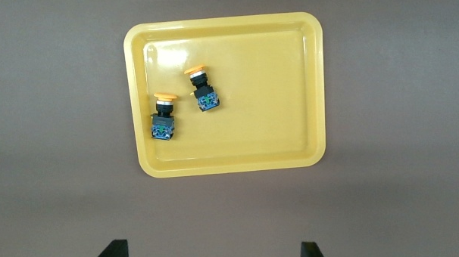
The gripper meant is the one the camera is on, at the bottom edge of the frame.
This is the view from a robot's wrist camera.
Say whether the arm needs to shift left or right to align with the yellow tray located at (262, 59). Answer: right
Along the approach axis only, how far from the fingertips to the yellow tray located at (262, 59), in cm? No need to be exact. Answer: approx. 38 cm
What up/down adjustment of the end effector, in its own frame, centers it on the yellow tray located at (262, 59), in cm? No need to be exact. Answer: 16 cm up
